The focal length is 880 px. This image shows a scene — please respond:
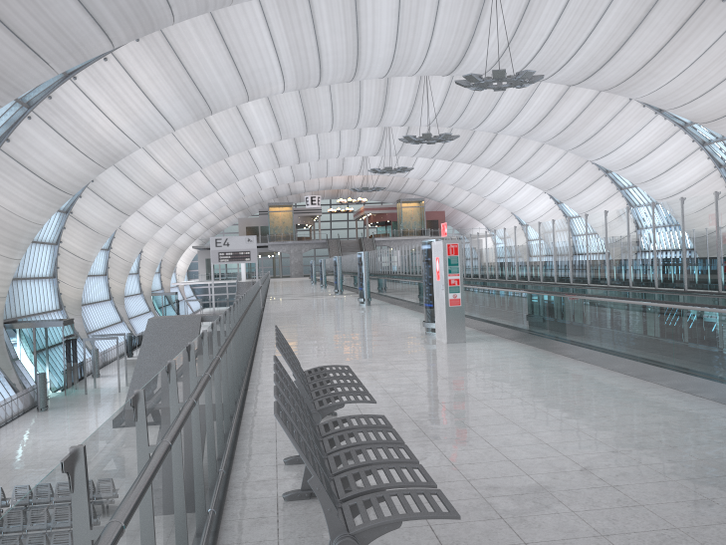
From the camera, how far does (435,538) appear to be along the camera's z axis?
4.68m

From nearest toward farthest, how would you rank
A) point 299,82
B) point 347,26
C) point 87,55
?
point 87,55 → point 347,26 → point 299,82

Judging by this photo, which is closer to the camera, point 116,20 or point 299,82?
point 116,20

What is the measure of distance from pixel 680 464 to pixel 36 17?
23922 millimetres

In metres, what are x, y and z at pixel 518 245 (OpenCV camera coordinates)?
(3.68, -0.64, 20.70)

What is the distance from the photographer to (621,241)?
14.5m

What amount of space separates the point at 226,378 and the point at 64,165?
1506 inches

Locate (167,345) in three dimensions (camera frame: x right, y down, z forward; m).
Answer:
(-5.87, 2.19, 27.16)

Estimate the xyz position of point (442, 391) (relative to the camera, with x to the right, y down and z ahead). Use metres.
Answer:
(0.90, 1.33, 9.90)

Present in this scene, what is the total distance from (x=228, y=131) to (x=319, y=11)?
2183cm

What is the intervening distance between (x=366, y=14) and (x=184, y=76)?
29.7 feet

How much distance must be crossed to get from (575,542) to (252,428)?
168 inches

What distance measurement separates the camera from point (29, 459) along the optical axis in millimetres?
32368

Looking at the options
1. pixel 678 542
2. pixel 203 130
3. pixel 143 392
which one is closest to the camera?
pixel 143 392

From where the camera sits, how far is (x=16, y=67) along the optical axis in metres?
26.9

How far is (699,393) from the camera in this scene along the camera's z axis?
8601 millimetres

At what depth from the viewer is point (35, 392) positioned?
4623cm

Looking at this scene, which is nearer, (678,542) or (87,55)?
(678,542)

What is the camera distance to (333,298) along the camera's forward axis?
39024 mm

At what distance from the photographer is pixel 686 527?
4.60m

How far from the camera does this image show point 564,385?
32.3 feet

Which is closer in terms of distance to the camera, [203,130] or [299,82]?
[299,82]

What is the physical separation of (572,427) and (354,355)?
7.16 m
